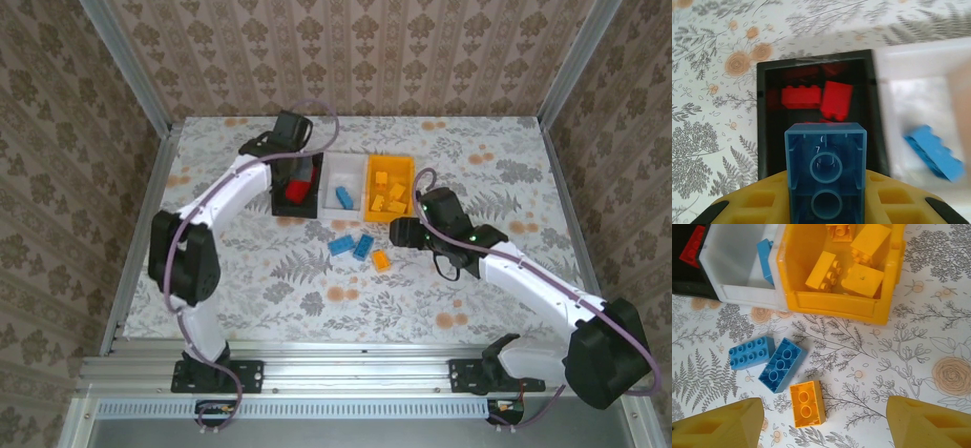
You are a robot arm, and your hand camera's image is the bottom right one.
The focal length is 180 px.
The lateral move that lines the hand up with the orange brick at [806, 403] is 19 millimetres left.
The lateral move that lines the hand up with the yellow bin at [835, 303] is 13 millimetres right.
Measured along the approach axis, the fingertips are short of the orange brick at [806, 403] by 87 millimetres.
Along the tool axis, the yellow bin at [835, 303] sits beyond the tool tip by 128 millimetres.
